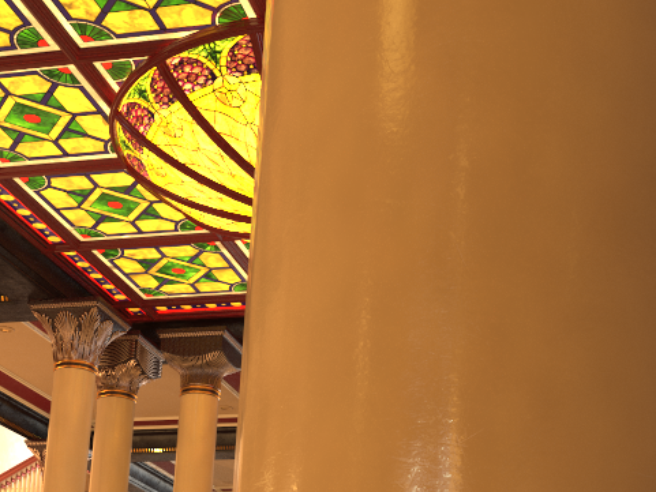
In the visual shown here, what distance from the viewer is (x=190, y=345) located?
10931 millimetres

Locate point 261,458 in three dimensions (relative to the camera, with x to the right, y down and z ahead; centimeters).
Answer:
(-4, 14, 78)

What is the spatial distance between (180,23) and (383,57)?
21.7ft

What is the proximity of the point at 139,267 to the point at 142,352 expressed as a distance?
1.03m

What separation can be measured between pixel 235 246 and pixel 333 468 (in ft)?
30.4

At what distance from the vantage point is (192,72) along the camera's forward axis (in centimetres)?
740

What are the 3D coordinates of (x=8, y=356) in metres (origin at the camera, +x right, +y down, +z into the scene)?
(-3.39, 1.18, 12.92)

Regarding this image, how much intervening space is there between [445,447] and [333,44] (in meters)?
0.30

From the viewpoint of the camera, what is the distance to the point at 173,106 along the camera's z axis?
762 cm

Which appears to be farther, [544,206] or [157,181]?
[157,181]

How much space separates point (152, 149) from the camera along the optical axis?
799 cm

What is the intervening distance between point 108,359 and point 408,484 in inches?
419

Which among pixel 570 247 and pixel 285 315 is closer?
pixel 570 247

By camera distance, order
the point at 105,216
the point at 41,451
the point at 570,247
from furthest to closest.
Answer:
the point at 41,451 > the point at 105,216 > the point at 570,247

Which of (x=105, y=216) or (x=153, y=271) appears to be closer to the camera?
(x=105, y=216)

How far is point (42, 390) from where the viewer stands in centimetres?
1400

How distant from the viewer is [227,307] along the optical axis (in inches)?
443

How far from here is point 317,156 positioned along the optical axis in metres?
0.83

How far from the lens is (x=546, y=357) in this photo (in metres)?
0.72

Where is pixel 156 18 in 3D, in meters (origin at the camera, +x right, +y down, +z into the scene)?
(-0.98, -1.24, 7.25)

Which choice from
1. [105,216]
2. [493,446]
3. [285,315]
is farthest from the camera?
[105,216]

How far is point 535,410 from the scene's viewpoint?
70cm

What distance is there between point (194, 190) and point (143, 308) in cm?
327
